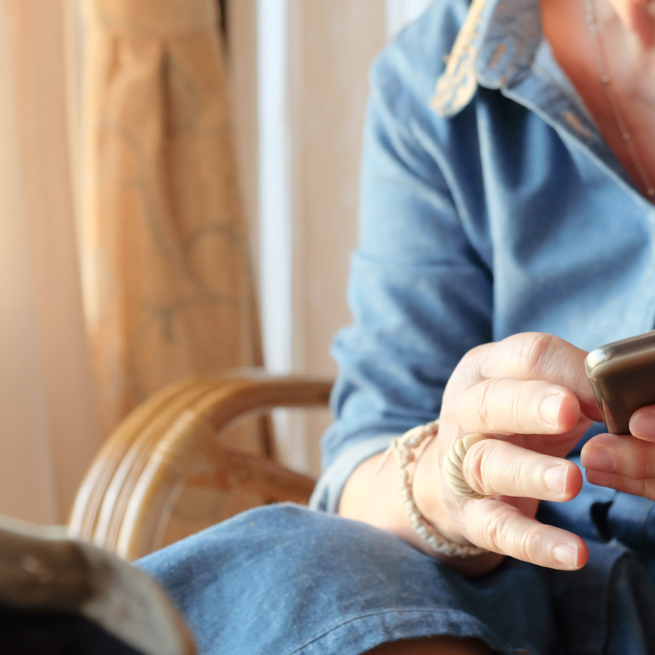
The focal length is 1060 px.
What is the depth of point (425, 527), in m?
0.52
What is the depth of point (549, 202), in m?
0.62
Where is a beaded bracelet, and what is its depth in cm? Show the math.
Position in the image: (409, 497)
Edge pixels: (403, 435), (448, 556)
Size in pixels = √((448 − 403)² + (556 − 435)²) = 129 px
True size ≈ 6.4 cm
Depth = focal length × true size ÷ size in pixels = 1060 × 6.4 ÷ 129 = 52.6 cm
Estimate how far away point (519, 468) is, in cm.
42.5
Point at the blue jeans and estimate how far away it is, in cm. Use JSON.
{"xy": [399, 593], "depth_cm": 45.4}
